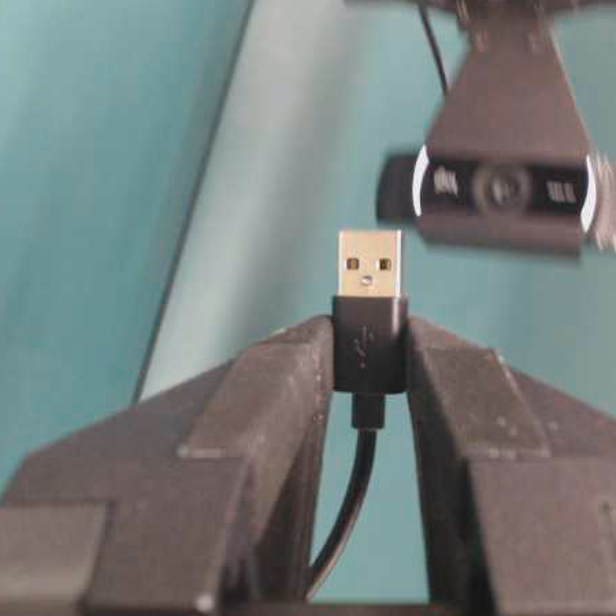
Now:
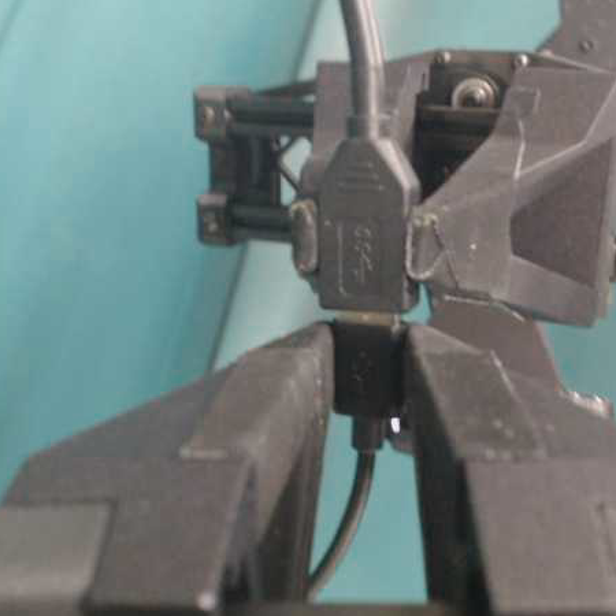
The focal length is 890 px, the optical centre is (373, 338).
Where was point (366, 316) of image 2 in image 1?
moved
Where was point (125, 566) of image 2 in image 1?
on the gripper
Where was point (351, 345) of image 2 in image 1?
moved
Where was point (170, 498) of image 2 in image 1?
on the gripper
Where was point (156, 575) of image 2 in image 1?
on the gripper
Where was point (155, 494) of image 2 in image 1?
on the gripper
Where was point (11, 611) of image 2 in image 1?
on the gripper
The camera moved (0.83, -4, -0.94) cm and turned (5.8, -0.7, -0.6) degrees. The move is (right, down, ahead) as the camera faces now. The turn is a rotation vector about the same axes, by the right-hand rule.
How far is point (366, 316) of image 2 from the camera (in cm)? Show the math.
Same point in image 1: it moved, so can't triangulate
Depth ≈ 15.6 cm
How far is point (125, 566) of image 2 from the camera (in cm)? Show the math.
Same point in image 1: it moves with the camera, so can't triangulate
Depth ≈ 6.7 cm
